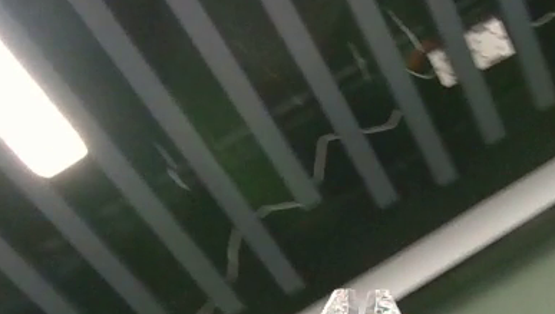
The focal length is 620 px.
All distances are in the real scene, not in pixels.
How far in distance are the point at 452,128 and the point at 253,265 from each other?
58.6 centimetres

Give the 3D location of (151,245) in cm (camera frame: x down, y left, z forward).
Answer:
(20.9, 28.6, 148.2)

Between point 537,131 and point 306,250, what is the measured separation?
634 mm

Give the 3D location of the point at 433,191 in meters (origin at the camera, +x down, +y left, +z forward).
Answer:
(0.082, -0.376, 1.450)

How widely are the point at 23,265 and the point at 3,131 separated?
0.383m

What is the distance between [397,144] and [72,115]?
697mm

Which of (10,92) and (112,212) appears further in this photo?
(112,212)

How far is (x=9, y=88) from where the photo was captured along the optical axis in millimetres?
1203

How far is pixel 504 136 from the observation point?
147.7 cm

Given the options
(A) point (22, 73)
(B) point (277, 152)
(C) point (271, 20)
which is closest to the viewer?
(A) point (22, 73)

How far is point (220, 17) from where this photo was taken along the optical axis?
4.258 feet

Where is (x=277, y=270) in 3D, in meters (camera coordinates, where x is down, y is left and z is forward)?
(0.276, -0.004, 1.502)

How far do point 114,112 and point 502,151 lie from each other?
2.869ft

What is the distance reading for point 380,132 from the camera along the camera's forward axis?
56.23 inches

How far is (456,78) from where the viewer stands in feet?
4.587

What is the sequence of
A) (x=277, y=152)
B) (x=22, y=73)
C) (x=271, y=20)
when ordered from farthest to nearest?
(x=277, y=152), (x=271, y=20), (x=22, y=73)

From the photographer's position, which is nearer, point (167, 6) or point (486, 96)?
point (167, 6)

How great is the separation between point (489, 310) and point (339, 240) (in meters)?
0.413

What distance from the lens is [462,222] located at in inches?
52.21

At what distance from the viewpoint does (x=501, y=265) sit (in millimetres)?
1308

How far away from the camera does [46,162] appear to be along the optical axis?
1.270m

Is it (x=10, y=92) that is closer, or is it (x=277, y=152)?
(x=10, y=92)

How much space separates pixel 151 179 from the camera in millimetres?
1404
